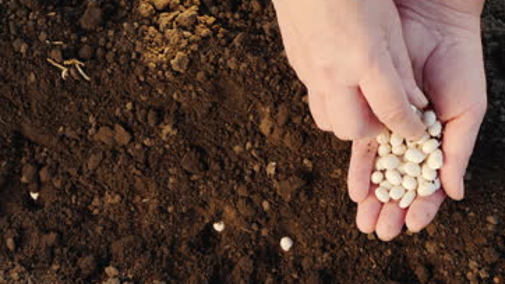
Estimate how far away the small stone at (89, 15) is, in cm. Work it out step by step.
Endpoints: (96, 1), (83, 28)
Real size: about 2.3 cm
Size in the image = sqrt((96 - 83)^2 + (28 - 1)^2) = 30 px
Focal length: about 970 px
Depth = focal length * real size / size in the image = 970 * 2.3 / 30 = 74.4 cm
